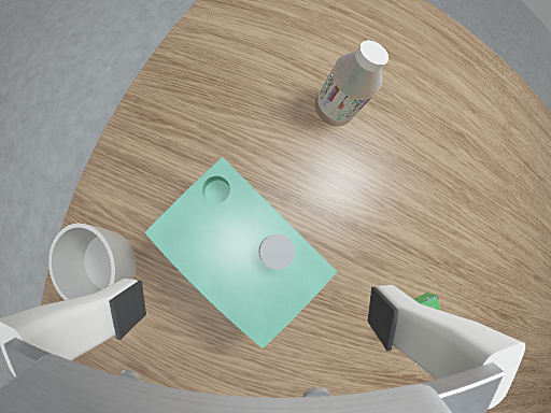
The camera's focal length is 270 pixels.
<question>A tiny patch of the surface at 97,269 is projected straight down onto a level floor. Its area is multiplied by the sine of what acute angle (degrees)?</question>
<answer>90 deg</answer>
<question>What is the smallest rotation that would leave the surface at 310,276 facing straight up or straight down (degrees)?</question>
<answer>0 deg</answer>
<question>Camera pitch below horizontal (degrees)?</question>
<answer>79 deg</answer>
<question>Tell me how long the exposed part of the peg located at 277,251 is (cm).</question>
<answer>1.1 cm</answer>
